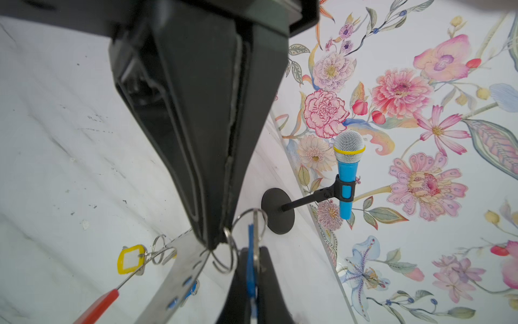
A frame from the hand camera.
left/right + up/down from the tool axis to the yellow tag at x=130, y=259 The planar move that aligns the end effector with the yellow tag at x=130, y=259 is 17.9 cm left and 16.7 cm down.
Along the approach axis, how far is the yellow tag at x=130, y=259 ahead of the jaws? The approach-axis offset between the TCP and the yellow tag at x=130, y=259 is 11.4 cm.
